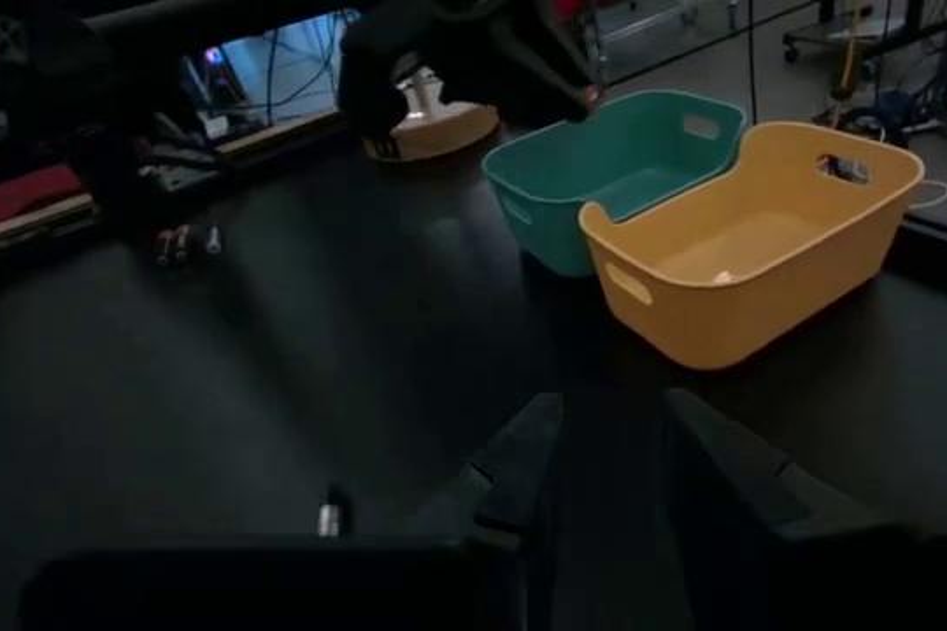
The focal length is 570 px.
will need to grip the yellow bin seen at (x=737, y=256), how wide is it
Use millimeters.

161

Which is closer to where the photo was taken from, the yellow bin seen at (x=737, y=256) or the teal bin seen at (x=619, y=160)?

yellow bin

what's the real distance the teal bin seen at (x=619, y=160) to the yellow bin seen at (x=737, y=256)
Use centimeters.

13.8

